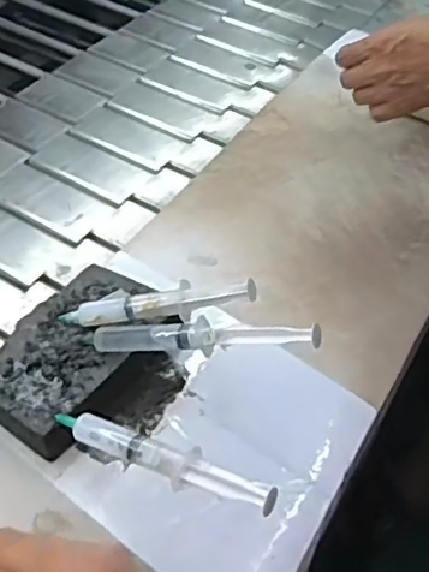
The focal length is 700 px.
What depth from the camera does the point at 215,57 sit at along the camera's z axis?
0.902m

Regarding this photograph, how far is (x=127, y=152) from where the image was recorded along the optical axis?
2.533 feet

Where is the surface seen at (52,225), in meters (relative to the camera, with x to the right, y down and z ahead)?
(-0.157, -0.061, 0.696)

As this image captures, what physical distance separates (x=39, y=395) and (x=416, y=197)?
387mm

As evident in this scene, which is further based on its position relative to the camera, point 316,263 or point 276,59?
point 276,59

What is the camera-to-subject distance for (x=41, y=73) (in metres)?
0.865

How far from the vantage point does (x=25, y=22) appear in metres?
1.002

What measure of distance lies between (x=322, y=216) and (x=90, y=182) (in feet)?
0.848

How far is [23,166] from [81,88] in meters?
0.156

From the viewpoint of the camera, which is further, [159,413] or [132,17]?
[132,17]

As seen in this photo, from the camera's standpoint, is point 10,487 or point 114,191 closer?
point 10,487

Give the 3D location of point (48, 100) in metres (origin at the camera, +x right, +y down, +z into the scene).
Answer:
(-0.197, -0.223, 0.833)

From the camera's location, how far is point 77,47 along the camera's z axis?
92.2cm

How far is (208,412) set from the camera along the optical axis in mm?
503

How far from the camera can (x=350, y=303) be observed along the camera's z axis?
1.843ft

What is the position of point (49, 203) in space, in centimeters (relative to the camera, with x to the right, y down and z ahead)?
(-16.4, -8.5, 71.5)

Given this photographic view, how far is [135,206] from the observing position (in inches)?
28.03

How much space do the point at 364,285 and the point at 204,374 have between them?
0.510 feet

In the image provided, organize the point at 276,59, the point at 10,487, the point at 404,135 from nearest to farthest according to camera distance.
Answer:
the point at 10,487
the point at 404,135
the point at 276,59

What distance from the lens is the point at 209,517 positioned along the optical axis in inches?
18.60

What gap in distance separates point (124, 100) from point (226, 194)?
264mm

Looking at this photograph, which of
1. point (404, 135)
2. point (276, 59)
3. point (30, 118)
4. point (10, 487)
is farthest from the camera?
point (276, 59)

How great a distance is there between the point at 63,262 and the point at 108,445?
10.62 inches
